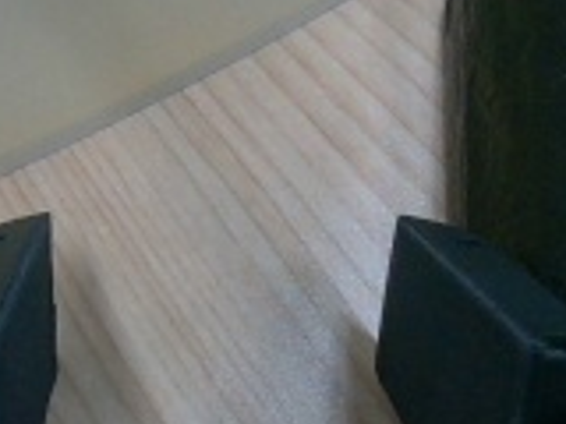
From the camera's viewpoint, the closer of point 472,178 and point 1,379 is point 1,379.
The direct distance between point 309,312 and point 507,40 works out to 2 inches.
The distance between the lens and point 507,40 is 5 inches.
